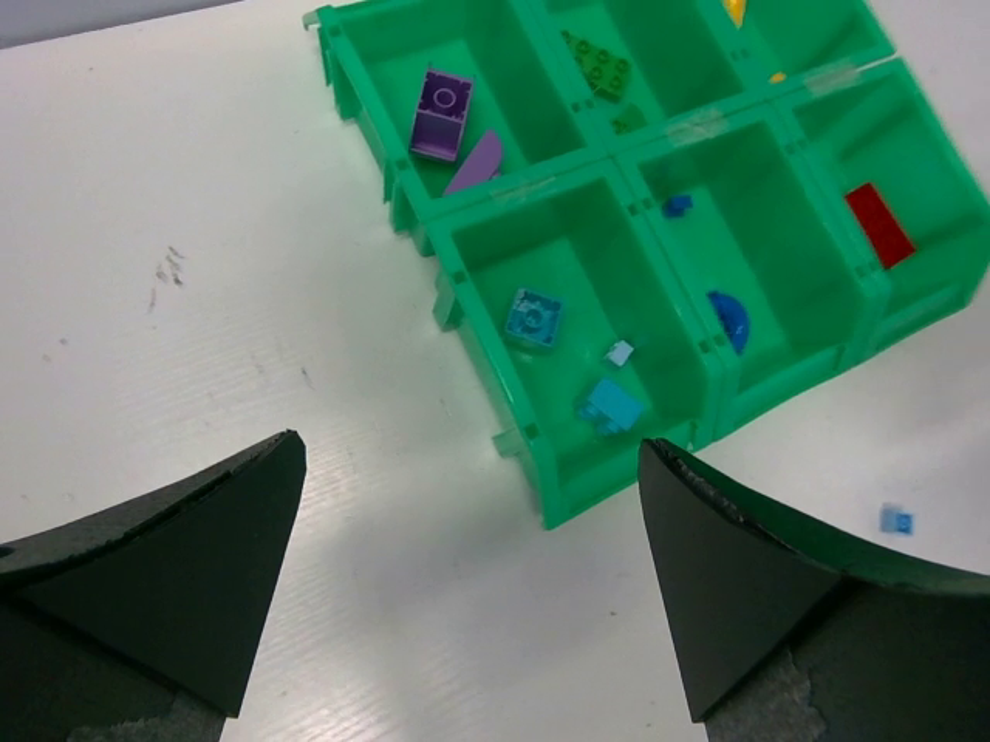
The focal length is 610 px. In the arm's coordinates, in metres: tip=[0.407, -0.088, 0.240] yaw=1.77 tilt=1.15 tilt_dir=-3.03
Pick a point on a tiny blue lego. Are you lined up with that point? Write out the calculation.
Tiny blue lego: pixel (610, 405)
Spot straight below the gripper: (412, 501)
Gap right in the picture ≈ 0.115 m
Gap up in the picture ≈ 0.057 m
Picture right, in the arm's axes = (cos(yaw), sin(yaw)) = (cos(1.77), sin(1.77)) = (-0.198, 0.980)
Picture up, in the arm's axes = (-sin(yaw), cos(yaw)) = (-0.980, -0.198)
Move = gap right × picture right + gap up × picture up = 0.115 × (-0.198, 0.980) + 0.057 × (-0.980, -0.198) = (-0.079, 0.101) m
Target = tip + move = (0.407, -0.088) + (-0.079, 0.101) = (0.328, 0.013) m
Length of the move = √((-0.079)² + 0.101²) = 0.128 m
Lined up (within 0.02 m)? 0.128 ≥ 0.02, so no
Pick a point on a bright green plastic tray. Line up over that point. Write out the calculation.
Bright green plastic tray: pixel (573, 228)
Spot straight below the gripper: (412, 501)
Gap right in the picture ≈ 0.098 m
Gap up in the picture ≈ 0.180 m
Picture right, in the arm's axes = (cos(yaw), sin(yaw)) = (cos(1.77), sin(1.77)) = (-0.198, 0.980)
Picture up, in the arm's axes = (-sin(yaw), cos(yaw)) = (-0.980, -0.198)
Move = gap right × picture right + gap up × picture up = 0.098 × (-0.198, 0.980) + 0.180 × (-0.980, -0.198) = (-0.196, 0.060) m
Target = tip + move = (0.407, -0.088) + (-0.196, 0.060) = (0.211, -0.028) m
Length of the move = √((-0.196)² + 0.060²) = 0.205 m
Lined up before the move (within 0.02 m)? 0.205 ≥ 0.02, so no
